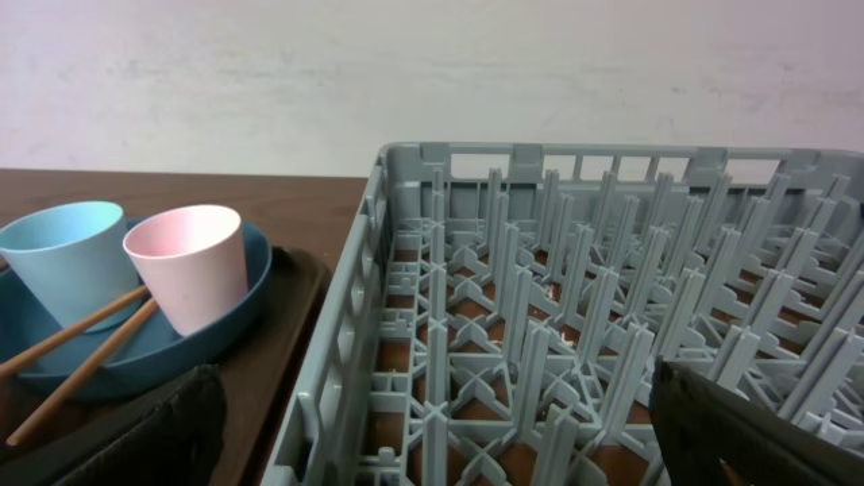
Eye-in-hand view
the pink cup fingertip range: 250mm
